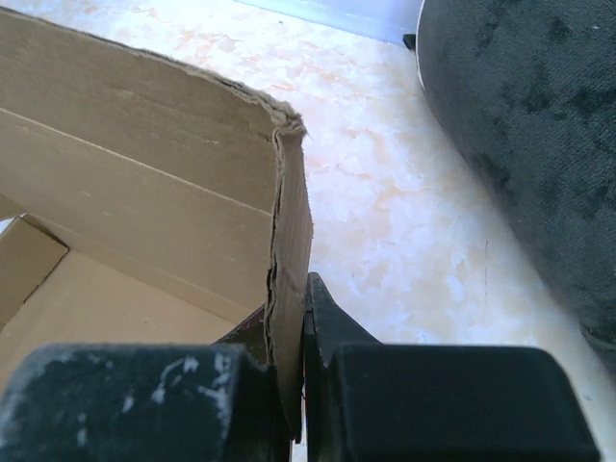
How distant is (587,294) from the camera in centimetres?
25.0

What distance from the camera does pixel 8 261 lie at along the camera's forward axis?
1.048ft

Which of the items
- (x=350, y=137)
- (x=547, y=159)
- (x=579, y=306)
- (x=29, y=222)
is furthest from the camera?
(x=350, y=137)

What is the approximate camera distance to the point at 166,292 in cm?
33.6

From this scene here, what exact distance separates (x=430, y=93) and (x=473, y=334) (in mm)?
223

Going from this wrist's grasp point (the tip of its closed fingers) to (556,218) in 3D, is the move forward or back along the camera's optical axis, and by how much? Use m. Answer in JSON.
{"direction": "forward", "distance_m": 0.104}

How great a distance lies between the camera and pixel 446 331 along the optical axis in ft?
1.088

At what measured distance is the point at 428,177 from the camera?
0.398 m

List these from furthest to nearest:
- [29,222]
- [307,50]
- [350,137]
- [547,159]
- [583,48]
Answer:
1. [307,50]
2. [350,137]
3. [29,222]
4. [547,159]
5. [583,48]

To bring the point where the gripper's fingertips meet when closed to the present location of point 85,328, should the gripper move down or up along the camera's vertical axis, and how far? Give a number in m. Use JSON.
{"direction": "down", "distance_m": 0.063}

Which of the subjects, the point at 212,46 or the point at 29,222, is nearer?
the point at 29,222

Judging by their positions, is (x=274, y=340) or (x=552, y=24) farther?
(x=552, y=24)

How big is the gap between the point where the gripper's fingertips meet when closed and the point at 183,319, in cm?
21.6

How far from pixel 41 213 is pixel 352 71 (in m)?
0.363

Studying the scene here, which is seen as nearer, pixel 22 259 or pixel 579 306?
pixel 579 306

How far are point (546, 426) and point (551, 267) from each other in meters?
0.292

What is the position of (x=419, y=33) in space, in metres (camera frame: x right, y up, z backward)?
(0.105, 0.190, -0.354)

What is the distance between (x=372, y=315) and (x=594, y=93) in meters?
0.224

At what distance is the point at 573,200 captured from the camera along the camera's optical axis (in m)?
0.239

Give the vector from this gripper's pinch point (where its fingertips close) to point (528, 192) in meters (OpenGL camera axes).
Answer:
(0.160, 0.049, -0.115)

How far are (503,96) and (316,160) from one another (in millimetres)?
194

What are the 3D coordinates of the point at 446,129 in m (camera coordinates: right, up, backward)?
(0.132, 0.100, -0.360)

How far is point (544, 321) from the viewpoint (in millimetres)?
336

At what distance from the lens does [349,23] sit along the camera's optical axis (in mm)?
499

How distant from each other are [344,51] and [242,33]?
5.35 inches

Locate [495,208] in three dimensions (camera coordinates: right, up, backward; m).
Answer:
(0.192, 0.026, -0.384)

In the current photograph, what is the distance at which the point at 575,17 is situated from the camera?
213mm
